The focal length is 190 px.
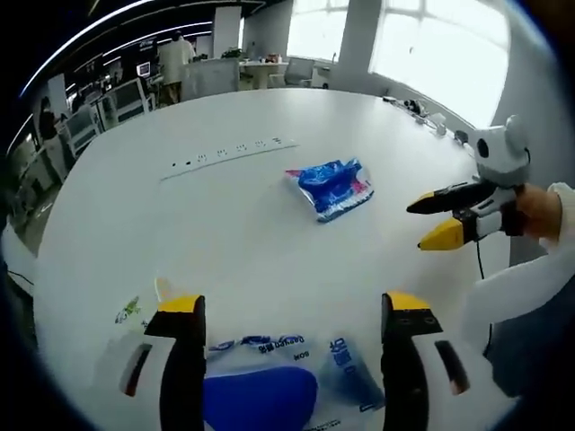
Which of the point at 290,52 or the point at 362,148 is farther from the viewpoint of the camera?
the point at 290,52

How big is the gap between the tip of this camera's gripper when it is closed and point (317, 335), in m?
0.084

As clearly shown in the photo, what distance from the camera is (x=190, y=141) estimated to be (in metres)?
0.379

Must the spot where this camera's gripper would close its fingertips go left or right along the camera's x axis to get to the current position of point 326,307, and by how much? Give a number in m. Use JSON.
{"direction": "right", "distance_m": 0.037}

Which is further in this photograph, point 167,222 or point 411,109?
point 411,109

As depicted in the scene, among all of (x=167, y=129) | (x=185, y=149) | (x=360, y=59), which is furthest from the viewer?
(x=360, y=59)

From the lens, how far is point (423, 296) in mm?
192

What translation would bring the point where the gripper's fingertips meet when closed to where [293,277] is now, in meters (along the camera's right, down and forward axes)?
(0.002, 0.020, 0.078)

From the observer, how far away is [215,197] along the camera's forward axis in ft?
0.881

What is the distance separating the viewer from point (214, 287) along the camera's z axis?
0.181m

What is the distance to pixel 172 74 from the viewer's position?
1463mm

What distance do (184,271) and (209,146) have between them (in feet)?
0.929

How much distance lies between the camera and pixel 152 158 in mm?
327

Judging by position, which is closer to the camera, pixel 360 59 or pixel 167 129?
pixel 167 129

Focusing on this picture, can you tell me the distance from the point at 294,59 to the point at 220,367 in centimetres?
324.5

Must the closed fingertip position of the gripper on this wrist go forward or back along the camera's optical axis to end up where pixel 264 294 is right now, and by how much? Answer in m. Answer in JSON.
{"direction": "forward", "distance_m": 0.061}

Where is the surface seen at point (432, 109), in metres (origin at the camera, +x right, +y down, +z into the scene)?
(1.550, -1.160, 1.453)

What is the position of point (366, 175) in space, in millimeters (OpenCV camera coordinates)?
(132, -70, 325)

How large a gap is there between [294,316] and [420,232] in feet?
0.800

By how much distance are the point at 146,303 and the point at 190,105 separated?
738mm

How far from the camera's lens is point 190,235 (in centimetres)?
21.9

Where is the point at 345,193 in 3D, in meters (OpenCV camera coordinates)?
(0.083, -0.032, 0.295)

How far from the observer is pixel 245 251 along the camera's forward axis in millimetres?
216

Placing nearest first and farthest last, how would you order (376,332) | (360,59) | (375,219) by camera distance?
1. (376,332)
2. (375,219)
3. (360,59)

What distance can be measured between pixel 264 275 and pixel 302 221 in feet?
0.302

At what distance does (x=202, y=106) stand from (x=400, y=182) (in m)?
0.696

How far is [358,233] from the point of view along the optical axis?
0.254 meters
